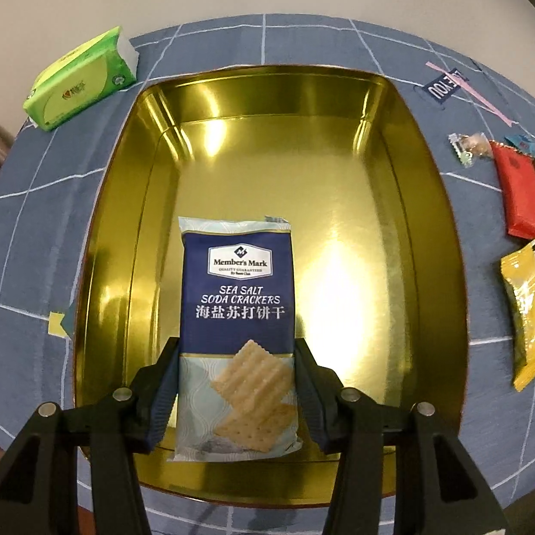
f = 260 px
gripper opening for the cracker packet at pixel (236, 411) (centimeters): 5
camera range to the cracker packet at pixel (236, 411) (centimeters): 10
